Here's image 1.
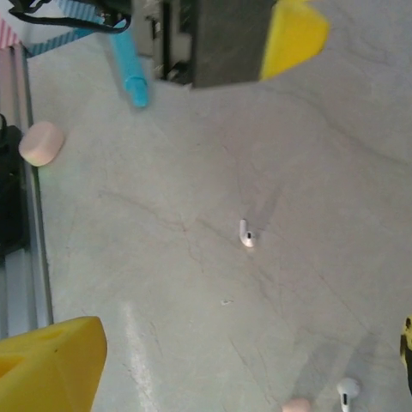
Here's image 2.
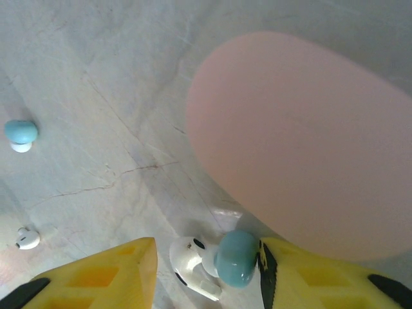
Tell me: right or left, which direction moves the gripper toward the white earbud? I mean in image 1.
right

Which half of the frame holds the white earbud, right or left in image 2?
left

